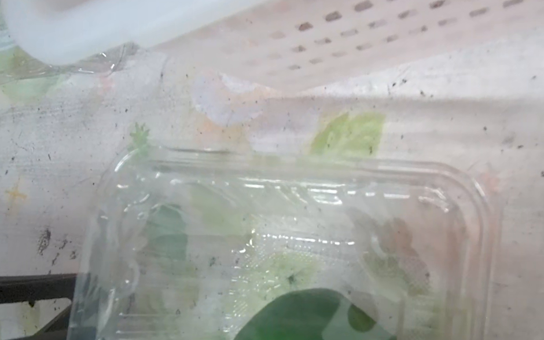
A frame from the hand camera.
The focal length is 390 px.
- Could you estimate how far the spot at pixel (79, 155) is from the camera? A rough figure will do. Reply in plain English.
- Relative to the camera, the spot at pixel (79, 155) sits at a depth of 312 millimeters.
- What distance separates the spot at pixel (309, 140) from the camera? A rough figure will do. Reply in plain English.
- The spot at pixel (309, 140) is at a depth of 200 millimeters.
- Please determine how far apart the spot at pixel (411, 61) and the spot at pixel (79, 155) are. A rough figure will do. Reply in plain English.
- Between the spot at pixel (411, 61) and the spot at pixel (79, 155), the distance is 238 millimeters.
